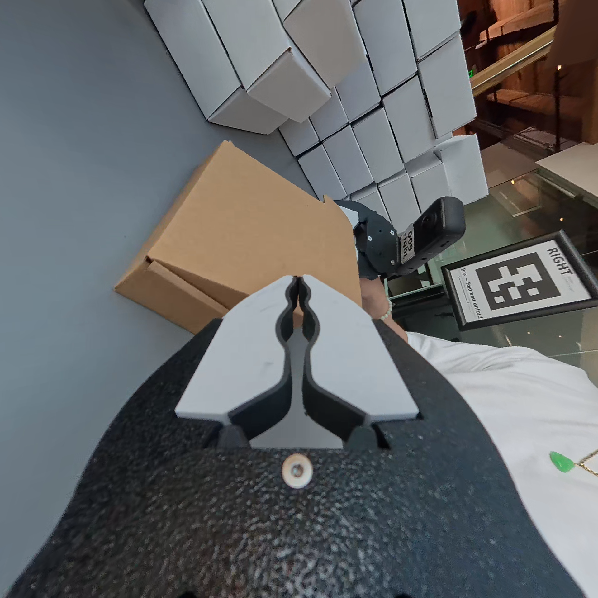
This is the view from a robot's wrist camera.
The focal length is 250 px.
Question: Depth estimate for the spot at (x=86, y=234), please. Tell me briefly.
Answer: 14.0 cm.

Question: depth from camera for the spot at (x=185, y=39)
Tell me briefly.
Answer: Roughly 23.6 cm from the viewpoint.

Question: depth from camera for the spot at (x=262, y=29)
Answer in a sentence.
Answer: It's 21.2 cm away.

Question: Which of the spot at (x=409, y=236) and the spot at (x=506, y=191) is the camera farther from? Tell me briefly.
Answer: The spot at (x=506, y=191).

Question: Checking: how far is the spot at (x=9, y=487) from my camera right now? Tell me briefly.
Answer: Depth: 9.3 cm.

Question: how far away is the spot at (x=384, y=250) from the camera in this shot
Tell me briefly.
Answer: Estimated at 30.0 cm.

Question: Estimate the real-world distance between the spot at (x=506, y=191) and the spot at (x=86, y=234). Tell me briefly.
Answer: approx 504.8 cm

